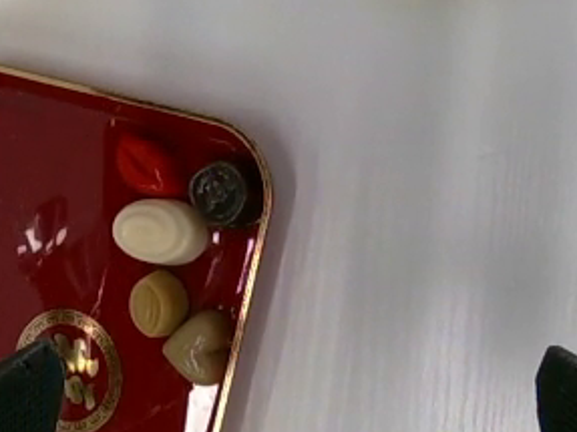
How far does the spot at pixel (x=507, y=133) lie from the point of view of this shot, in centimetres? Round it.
The spot at pixel (x=507, y=133) sits about 27 cm away.

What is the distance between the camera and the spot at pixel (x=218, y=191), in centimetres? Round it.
29 cm from the camera.

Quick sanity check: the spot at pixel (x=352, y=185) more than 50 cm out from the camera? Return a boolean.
false

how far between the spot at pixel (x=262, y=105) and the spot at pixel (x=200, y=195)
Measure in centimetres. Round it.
Best guess: 4 cm.

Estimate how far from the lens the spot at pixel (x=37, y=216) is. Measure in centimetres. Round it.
Roughly 34 cm.

